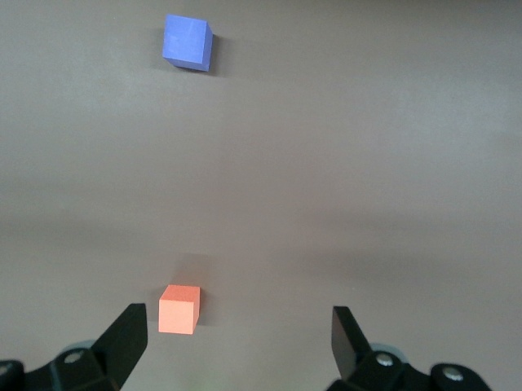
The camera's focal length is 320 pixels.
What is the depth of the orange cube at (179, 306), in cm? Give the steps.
Physical span ≈ 8.5 cm
Edge pixels: (177, 333), (181, 285)
Span in pixels = √((181 − 177)² + (333 − 285)²) = 48 px
Depth = focal length × physical span / span in pixels = 320 × 8.5 / 48 = 56.7 cm
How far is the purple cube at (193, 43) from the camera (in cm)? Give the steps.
Physical span ≈ 7.3 cm
Edge pixels: (163, 40), (212, 46)
Span in pixels = √((212 − 163)² + (46 − 40)²) = 49 px
Depth = focal length × physical span / span in pixels = 320 × 7.3 / 49 = 47.7 cm
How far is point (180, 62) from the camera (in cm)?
48.5
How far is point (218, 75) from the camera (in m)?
0.526
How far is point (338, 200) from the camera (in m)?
0.570
